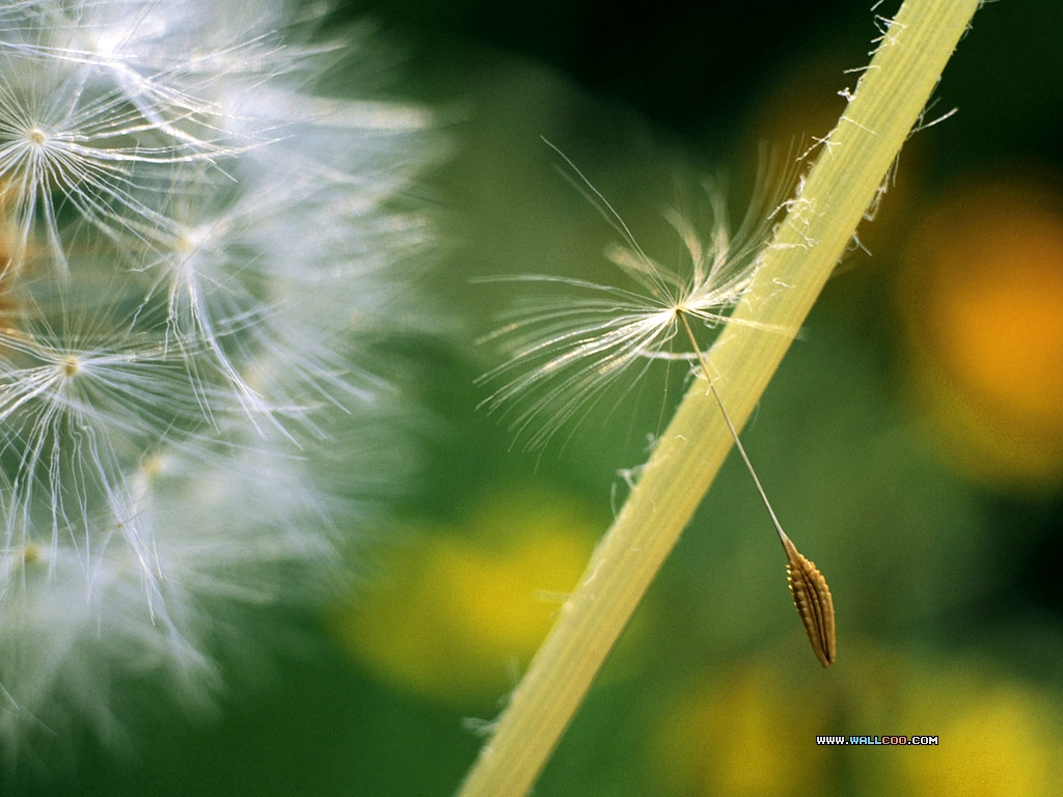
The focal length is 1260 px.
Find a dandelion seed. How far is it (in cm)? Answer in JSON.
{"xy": [646, 339], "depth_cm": 3.5}
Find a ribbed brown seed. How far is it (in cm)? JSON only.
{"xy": [812, 603], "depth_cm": 3.2}
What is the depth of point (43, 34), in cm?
3.6
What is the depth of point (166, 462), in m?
0.042
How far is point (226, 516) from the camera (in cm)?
4.6
